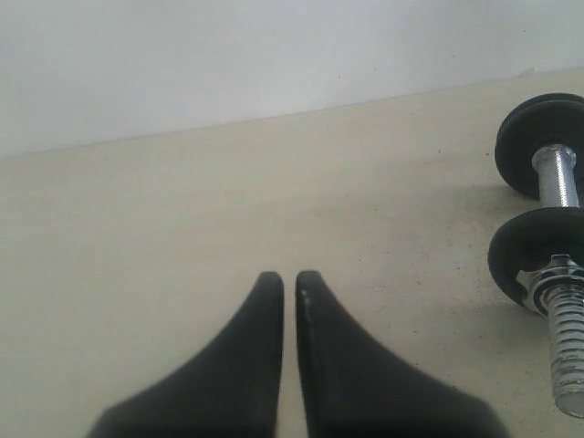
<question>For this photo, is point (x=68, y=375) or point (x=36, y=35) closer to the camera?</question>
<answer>point (x=68, y=375)</answer>
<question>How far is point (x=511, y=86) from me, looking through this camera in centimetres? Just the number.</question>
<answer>67.0</answer>
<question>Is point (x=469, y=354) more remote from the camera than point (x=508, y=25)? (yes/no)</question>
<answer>no</answer>
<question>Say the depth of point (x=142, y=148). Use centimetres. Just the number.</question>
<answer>62.9</answer>
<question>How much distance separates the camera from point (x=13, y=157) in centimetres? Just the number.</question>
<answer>64.6</answer>
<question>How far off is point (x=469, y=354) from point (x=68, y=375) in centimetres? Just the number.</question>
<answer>28.4</answer>
